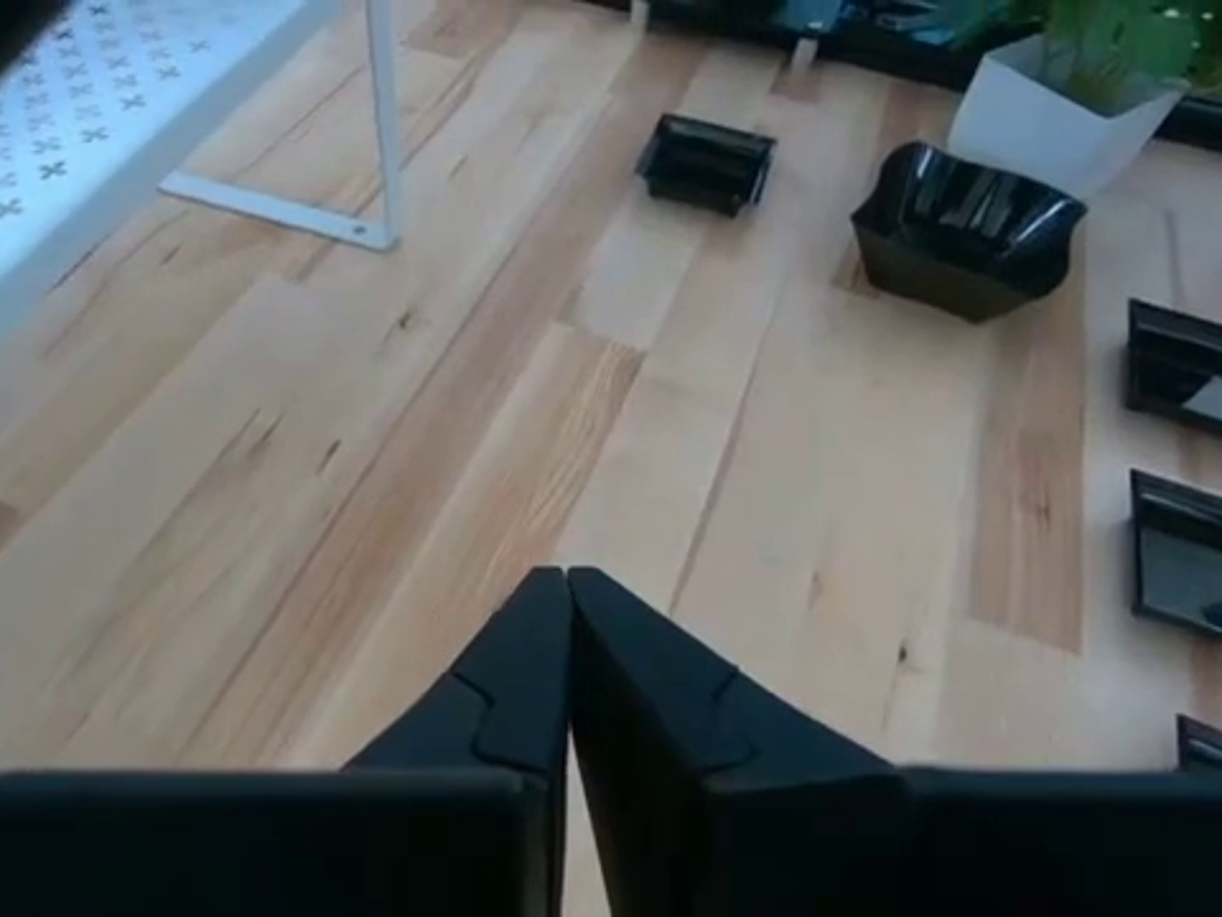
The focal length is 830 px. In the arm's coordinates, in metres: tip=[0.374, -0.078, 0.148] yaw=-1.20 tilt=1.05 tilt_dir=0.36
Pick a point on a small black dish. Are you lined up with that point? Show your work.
Small black dish: at (966, 227)
Spot straight below the gripper: (522, 897)
Gap right in the image ≈ 0.213 m
Gap up in the image ≈ 0.281 m
Image right, in the arm's axes = (cos(yaw), sin(yaw)) = (cos(-1.20), sin(-1.20)) = (0.362, -0.932)
Image up, in the arm's axes = (-sin(yaw), cos(yaw)) = (0.932, 0.362)
Move = gap right × image right + gap up × image up = 0.213 × (0.362, -0.932) + 0.281 × (0.932, 0.362) = (0.339, -0.097) m
New position = tip + move = (0.374, -0.078) + (0.339, -0.097) = (0.713, -0.175) m
Length of the move = √(0.339² + (-0.097)²) = 0.353 m
Lined up (within 0.02 m)? 0.353 ≥ 0.02, so no
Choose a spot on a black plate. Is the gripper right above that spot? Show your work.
Black plate: at (1215, 548)
Spot straight below the gripper: (522, 897)
Gap right in the image ≈ 0.257 m
Gap up in the image ≈ 0.117 m
Image right, in the arm's axes = (cos(yaw), sin(yaw)) = (cos(-1.20), sin(-1.20)) = (0.362, -0.932)
Image up, in the arm's axes = (-sin(yaw), cos(yaw)) = (0.932, 0.362)
Move = gap right × image right + gap up × image up = 0.257 × (0.362, -0.932) + 0.117 × (0.932, 0.362) = (0.202, -0.197) m
New position = tip + move = (0.374, -0.078) + (0.202, -0.197) = (0.576, -0.275) m
Length of the move = √(0.202² + (-0.197)²) = 0.282 m
Lined up (within 0.02 m)? 0.282 ≥ 0.02, so no
